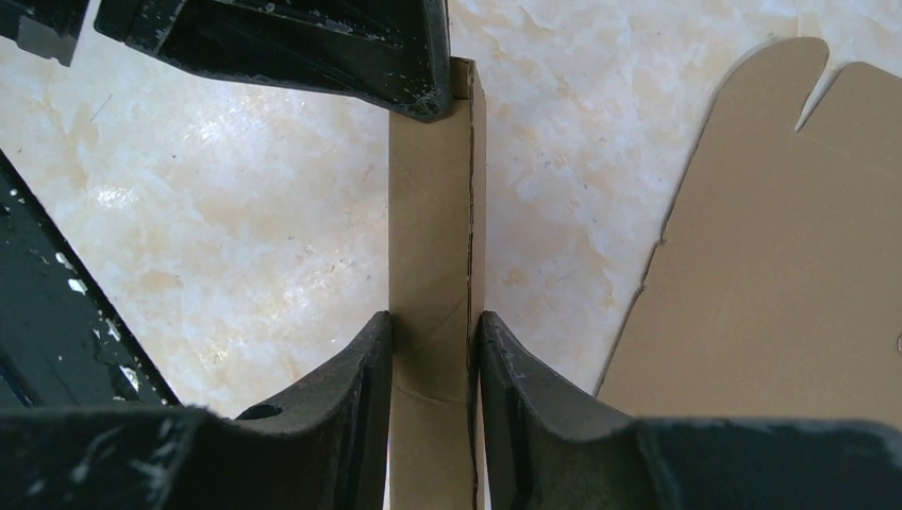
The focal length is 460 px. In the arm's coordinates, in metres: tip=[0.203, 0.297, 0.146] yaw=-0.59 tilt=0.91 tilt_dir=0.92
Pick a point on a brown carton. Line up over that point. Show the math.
Brown carton: at (762, 328)
Going straight down, the gripper lands at: (439, 321)
Error right in the picture: about 0.221 m
Error up in the picture: about -0.017 m
Picture right, in the arm's axes = (cos(yaw), sin(yaw)) = (cos(-0.59), sin(-0.59)) = (0.831, -0.556)
Picture up, in the arm's axes = (-sin(yaw), cos(yaw)) = (0.556, 0.831)
Move = error right * picture right + error up * picture up = 0.221 * (0.831, -0.556) + (-0.017) * (0.556, 0.831) = (0.174, -0.137) m
New position = tip + move = (0.203, 0.297) + (0.174, -0.137) = (0.377, 0.160) m
Distance to move = sqrt(0.174^2 + (-0.137)^2) = 0.221 m
Lined up before the move (within 0.02 m)? 0.221 >= 0.02, so no
